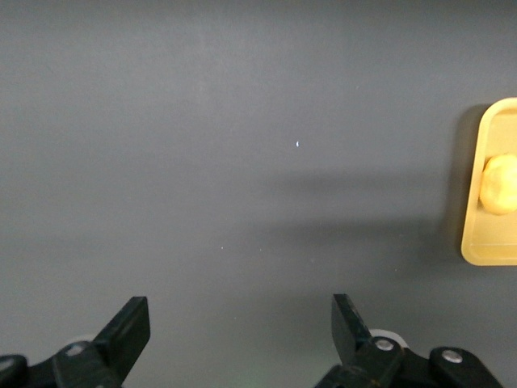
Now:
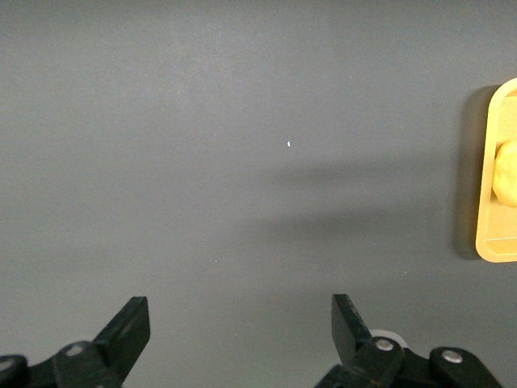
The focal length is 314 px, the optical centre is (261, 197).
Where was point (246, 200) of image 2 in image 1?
[254, 193]
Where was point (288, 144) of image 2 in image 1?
[297, 144]
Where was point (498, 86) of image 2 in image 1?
[490, 104]
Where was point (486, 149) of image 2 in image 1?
[476, 162]
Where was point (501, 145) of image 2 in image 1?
[489, 158]
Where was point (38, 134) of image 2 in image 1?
[68, 119]
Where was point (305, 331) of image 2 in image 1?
[300, 318]
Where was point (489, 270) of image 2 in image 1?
[474, 272]
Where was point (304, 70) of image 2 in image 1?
[316, 78]
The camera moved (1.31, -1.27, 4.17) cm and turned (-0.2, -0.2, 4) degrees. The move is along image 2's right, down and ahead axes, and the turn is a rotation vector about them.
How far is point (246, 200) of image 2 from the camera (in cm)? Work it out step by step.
In image 1: (254, 193)
Lens distortion: small
Without the rotation = (254, 193) rotated by (0.2, 0.2, -4) degrees = (255, 192)
Disparity in x = 255 − 246 = 9 px, too small to triangulate
Estimated depth ≈ 47.3 cm
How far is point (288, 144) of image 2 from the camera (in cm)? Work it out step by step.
In image 1: (297, 144)
Lens distortion: small
Without the rotation = (297, 144) rotated by (0.2, 0.2, -4) degrees = (294, 140)
Disparity in x = 294 − 288 = 6 px, too small to triangulate
Estimated depth ≈ 44.9 cm
